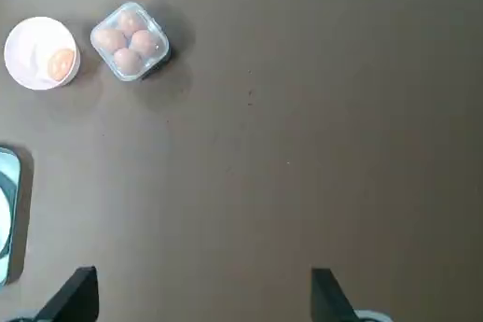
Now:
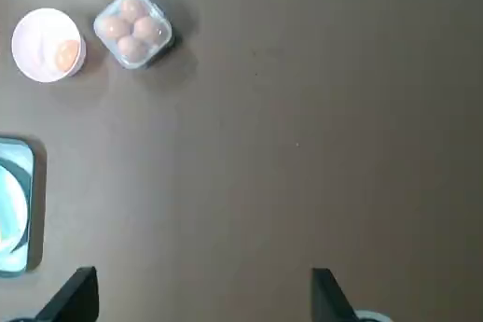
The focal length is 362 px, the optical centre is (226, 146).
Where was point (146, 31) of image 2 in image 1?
[143, 44]
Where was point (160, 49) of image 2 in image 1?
[157, 63]
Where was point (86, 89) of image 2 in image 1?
[78, 99]
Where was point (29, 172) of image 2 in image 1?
[14, 180]
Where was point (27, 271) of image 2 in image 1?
[6, 283]
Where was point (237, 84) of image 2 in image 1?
[231, 101]
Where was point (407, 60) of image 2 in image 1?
[397, 85]
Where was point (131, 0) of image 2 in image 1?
[130, 13]
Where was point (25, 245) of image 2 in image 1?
[6, 256]
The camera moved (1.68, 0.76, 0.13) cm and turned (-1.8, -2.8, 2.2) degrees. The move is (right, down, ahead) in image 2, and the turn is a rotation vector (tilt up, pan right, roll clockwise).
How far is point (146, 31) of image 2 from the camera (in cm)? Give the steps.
Same point in image 1: (143, 44)
Lens distortion: small
Without the rotation = (143, 44) rotated by (1.8, 2.8, -2.2) degrees = (157, 36)
Disparity in x = 157 − 146 = 11 px
Pixels from centre = 157 − 226 = -69 px
Depth = (focal length × move right − pixels from centre × move ahead) / disparity = (362 × 1.68 − (-69) × 0.13) / 11 = (608.16 − (-8.97)) / 11 = 617.13 / 11 = 56.1 cm
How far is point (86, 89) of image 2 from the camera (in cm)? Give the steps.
Same point in image 1: (78, 99)
Lens distortion: small
Without the rotation = (78, 99) rotated by (1.8, 2.8, -2.2) degrees = (96, 94)
Disparity in x = 96 − 86 = 10 px
Pixels from centre = 96 − 226 = -130 px
Depth = (focal length × move right − pixels from centre × move ahead) / disparity = (362 × 1.68 − (-130) × 0.13) / 10 = (608.16 − (-16.9)) / 10 = 625.06 / 10 = 62.5 cm
